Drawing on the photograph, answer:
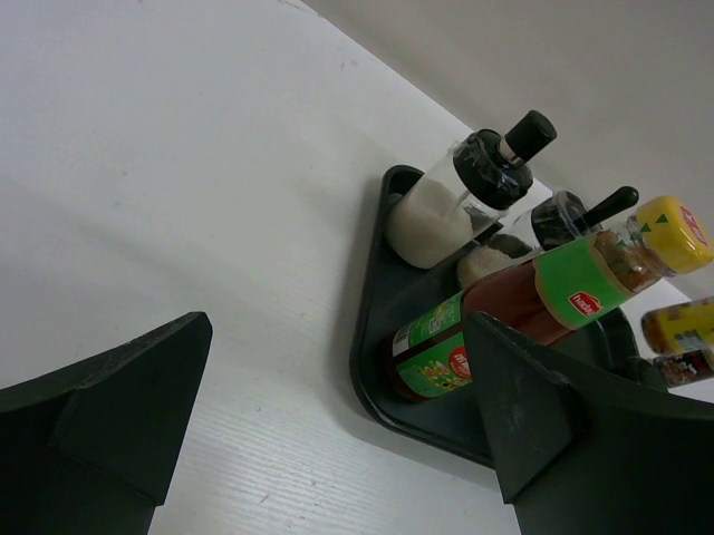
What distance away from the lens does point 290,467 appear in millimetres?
235

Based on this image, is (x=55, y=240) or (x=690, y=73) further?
(x=690, y=73)

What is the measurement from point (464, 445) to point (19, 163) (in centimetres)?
32.6

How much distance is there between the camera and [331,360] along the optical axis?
0.926 feet

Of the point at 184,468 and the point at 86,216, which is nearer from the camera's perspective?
the point at 184,468

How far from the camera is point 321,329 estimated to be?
0.289 metres

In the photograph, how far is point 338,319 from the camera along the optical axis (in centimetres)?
30.1

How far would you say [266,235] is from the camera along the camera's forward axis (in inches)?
11.85

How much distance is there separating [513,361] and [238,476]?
0.556 feet

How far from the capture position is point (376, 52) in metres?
0.528

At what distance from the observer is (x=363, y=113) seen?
441mm

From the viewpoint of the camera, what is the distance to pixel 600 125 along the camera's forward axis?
1.814ft

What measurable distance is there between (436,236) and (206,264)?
17.0cm

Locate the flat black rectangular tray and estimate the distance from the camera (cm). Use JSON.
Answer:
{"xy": [374, 336], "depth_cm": 31.0}

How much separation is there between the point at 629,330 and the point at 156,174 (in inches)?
19.55

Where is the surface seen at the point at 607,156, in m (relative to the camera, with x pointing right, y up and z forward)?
(0.350, 0.159, 0.583)

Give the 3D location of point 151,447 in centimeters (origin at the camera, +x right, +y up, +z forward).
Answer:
(-4.9, -4.4, 10.8)

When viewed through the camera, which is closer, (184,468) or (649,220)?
(649,220)
